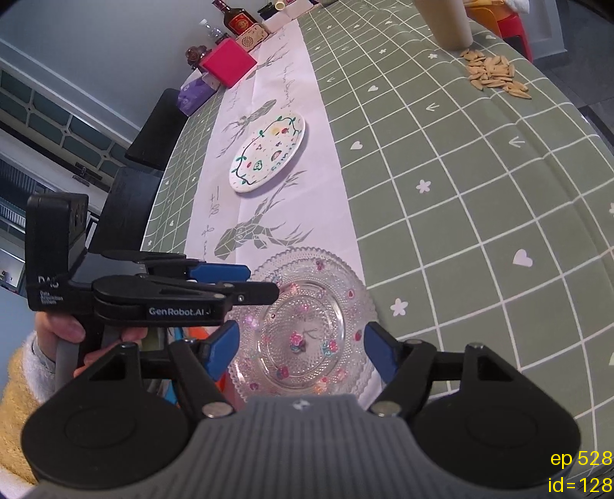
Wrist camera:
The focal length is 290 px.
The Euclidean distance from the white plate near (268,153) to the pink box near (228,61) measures 51.5 centimeters.
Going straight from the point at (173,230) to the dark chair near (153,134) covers 52.8 centimeters.
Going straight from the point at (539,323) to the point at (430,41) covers 39.1 centimeters.
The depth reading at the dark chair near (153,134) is 80.9 centimeters.
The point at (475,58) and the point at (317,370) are 38.8 centimeters apart.
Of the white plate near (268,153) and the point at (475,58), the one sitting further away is the white plate near (268,153).
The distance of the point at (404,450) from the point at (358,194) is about 25.1 centimeters.
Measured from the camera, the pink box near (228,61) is 66.3 centimeters away.
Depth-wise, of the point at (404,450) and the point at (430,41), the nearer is the point at (404,450).
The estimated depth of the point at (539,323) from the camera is 13.5 centimeters.
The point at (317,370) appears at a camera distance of 22.0 centimeters.
